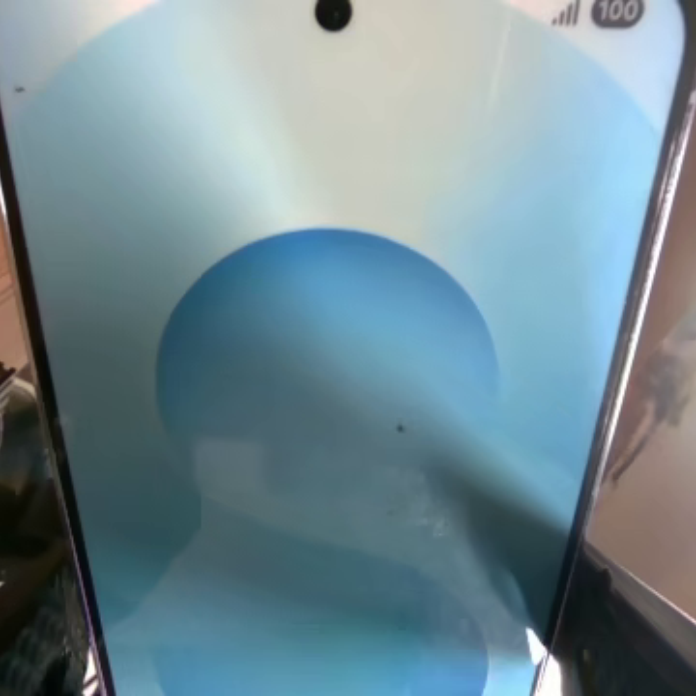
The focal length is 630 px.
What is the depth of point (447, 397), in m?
0.08
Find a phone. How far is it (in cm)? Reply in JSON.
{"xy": [335, 190], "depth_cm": 6.6}
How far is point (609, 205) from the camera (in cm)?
6.7
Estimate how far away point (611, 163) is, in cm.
6.5
